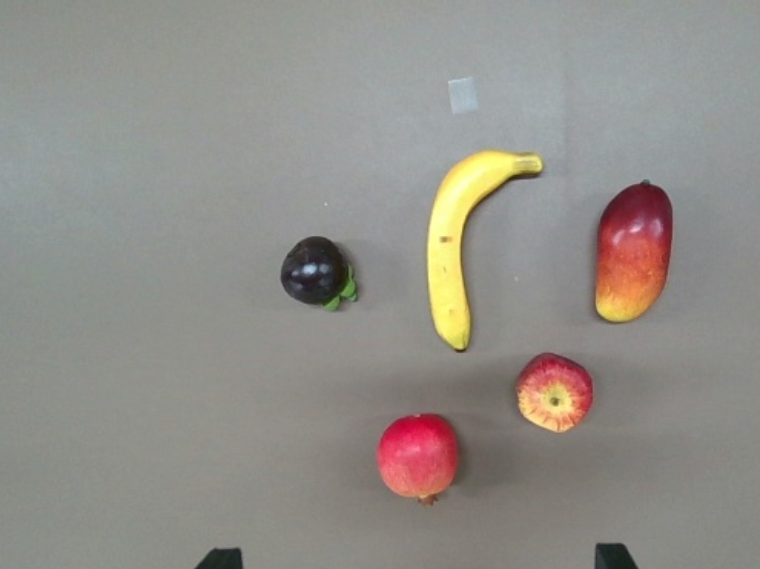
The small red apple at [553, 382] has a depth from the camera of 51.7 centimetres.
In reality, the small red apple at [553, 382] is 6.5 centimetres wide.
In camera coordinates, the banana has a depth of 52.1 centimetres.
